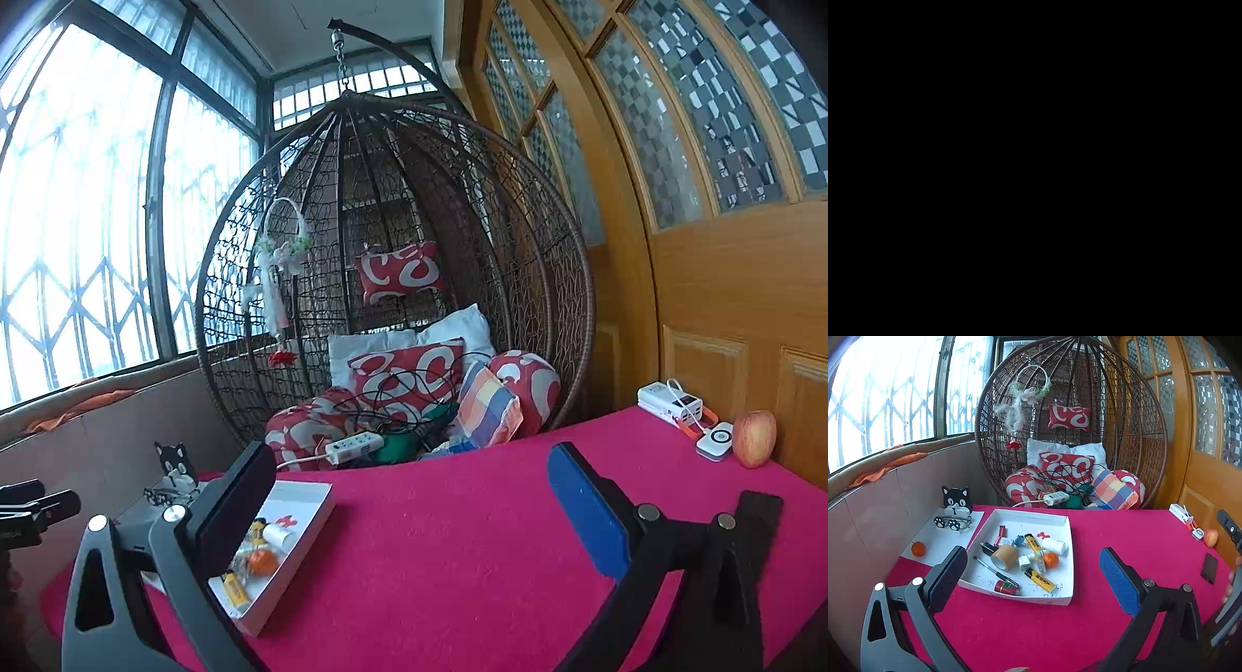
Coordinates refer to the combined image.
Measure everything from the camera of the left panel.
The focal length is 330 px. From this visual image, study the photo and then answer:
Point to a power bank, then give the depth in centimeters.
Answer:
(671, 400), 42.6 centimeters

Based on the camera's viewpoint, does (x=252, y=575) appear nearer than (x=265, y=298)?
Yes

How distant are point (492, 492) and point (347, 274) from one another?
0.858 meters

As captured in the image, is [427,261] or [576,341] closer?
[576,341]

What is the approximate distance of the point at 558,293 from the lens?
0.744 metres

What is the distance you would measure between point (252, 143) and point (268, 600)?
203.3 centimetres

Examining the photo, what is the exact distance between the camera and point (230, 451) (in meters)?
0.790

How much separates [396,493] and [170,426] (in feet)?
1.824

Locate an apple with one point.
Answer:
[754, 438]

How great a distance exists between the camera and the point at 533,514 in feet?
1.146

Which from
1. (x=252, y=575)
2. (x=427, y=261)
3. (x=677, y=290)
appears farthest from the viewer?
(x=427, y=261)

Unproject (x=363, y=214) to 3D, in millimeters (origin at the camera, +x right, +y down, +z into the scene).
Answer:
(-176, -421, 1058)

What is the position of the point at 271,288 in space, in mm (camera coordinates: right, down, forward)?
(-345, -119, 730)

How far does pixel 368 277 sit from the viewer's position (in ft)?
3.397

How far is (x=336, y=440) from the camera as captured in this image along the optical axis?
0.673m

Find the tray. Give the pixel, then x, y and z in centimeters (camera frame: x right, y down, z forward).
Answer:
(303,550), at (-13.9, 26.6, 32.3)

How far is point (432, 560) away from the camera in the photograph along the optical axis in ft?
0.998

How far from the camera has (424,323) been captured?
1.150 m

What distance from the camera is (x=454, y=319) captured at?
1039 mm

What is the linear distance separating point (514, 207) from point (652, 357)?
517mm
